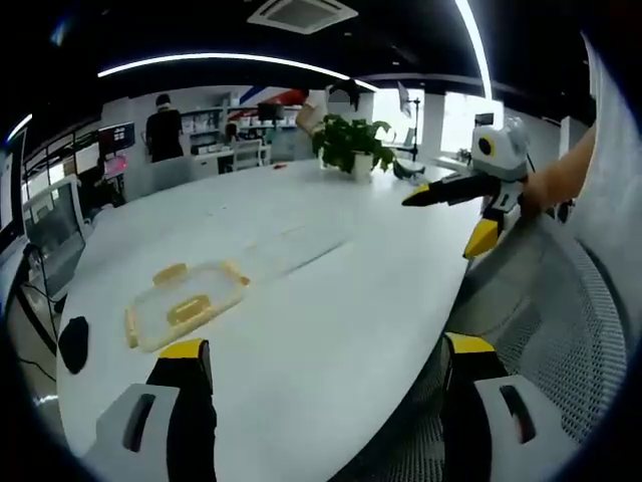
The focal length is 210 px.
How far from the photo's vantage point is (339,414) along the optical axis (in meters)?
0.140

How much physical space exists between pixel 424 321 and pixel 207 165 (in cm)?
306.3

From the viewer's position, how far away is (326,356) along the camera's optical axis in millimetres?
197

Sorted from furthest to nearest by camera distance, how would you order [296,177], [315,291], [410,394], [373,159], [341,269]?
[296,177] → [373,159] → [341,269] → [315,291] → [410,394]

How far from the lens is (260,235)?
428mm

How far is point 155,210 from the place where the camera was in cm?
58.7

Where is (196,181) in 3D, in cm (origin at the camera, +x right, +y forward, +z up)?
(-70.6, 96.5, 32.7)

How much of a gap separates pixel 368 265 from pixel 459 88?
5.821 m

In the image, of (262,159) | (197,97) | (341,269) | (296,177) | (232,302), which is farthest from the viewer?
(197,97)

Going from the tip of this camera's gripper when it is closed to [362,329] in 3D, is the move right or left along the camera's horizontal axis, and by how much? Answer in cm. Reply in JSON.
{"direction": "right", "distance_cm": 4.4}

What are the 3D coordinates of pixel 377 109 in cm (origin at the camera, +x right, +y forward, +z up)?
(140.2, 490.1, 359.5)

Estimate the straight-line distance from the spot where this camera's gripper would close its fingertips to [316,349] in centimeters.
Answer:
10.2

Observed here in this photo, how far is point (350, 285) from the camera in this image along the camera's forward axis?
29.9cm

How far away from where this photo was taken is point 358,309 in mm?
257

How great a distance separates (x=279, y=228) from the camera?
1.495 ft

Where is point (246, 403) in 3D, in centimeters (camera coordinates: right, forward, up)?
(-7.3, 14.2, -14.7)

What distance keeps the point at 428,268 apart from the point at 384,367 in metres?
0.208

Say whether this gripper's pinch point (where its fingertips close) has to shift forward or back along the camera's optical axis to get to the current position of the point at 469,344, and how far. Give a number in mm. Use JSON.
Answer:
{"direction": "back", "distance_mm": 54}

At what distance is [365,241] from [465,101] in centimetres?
569.1

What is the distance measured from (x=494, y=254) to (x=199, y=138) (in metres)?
5.162

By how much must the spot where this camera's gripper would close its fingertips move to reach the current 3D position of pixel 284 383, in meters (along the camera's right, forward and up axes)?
(-0.037, 0.043, -0.083)

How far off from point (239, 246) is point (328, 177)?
2.144 feet

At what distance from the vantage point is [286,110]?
13.505ft

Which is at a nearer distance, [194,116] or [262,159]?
[262,159]

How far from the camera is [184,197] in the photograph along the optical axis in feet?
2.318

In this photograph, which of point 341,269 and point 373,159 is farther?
point 373,159

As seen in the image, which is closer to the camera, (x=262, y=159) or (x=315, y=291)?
(x=315, y=291)
